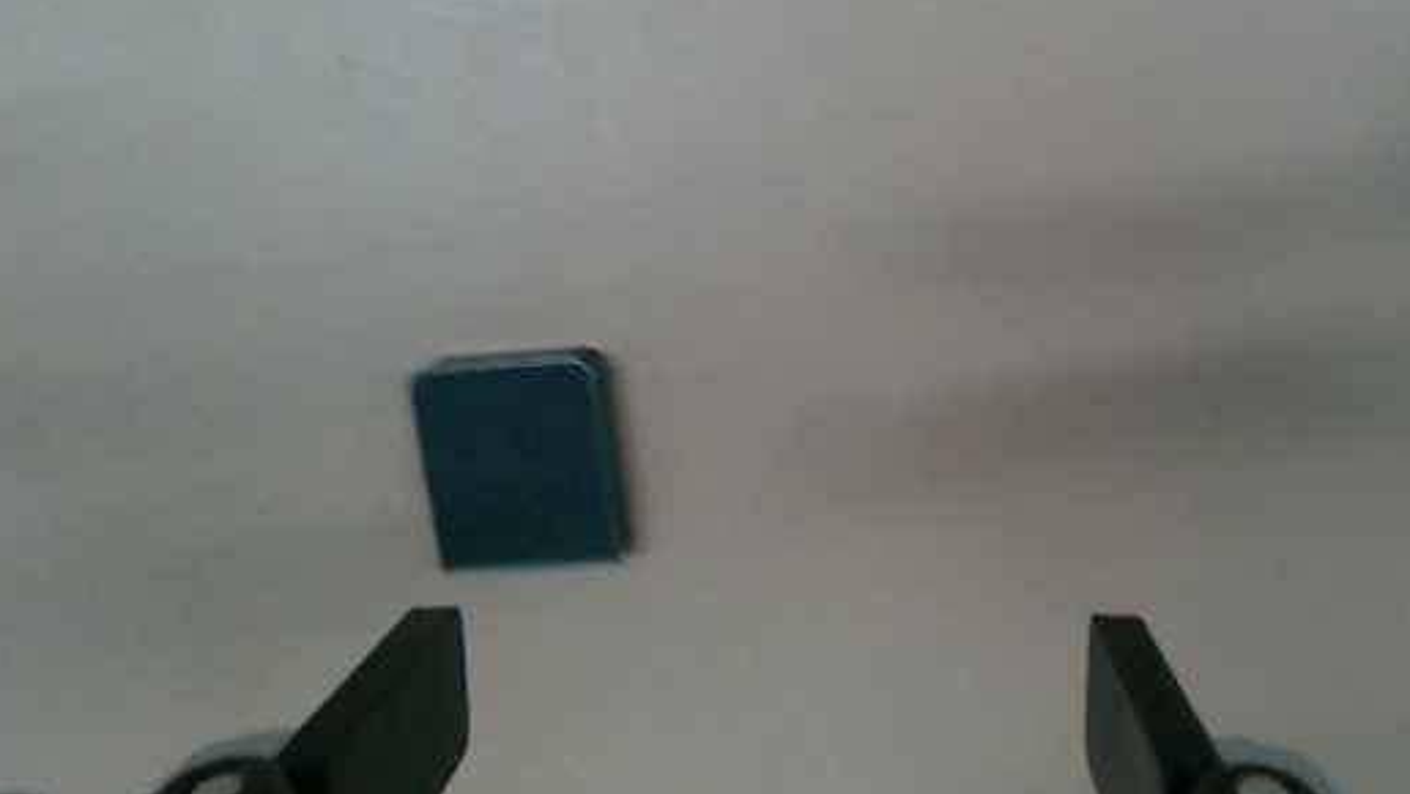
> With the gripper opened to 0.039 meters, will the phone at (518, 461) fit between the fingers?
no
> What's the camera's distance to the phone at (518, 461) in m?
The distance between the lens and the phone at (518, 461) is 0.40 meters.
